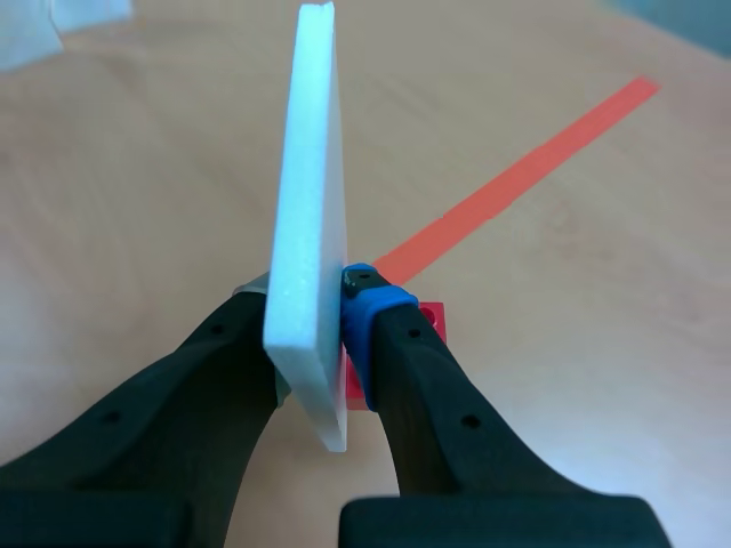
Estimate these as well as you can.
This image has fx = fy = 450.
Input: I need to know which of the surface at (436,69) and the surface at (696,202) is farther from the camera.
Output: Of the surface at (436,69) and the surface at (696,202), the more distant from the viewpoint is the surface at (436,69).
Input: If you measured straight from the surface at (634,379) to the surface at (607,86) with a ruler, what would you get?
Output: The estimated distance from the surface at (607,86) to the surface at (634,379) is 10.6 inches.
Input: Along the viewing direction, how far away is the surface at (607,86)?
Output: Seen from the camera, the surface at (607,86) lies at a depth of 14.6 inches.
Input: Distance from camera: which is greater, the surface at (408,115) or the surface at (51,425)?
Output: Comparing the surface at (51,425) and the surface at (408,115), the more distant object is the surface at (408,115).
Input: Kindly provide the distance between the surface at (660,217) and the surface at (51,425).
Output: Taking depth into account, the surface at (660,217) and the surface at (51,425) are 13.9 inches apart.
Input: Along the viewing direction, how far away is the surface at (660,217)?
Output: Measured from the camera, the surface at (660,217) is 11.1 inches away.
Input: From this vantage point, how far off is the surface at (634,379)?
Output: Looking through the camera, the surface at (634,379) is about 8.6 inches away.
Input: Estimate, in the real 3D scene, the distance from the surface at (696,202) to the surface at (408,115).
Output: As the crow flies, the surface at (696,202) to the surface at (408,115) is 8.1 inches.
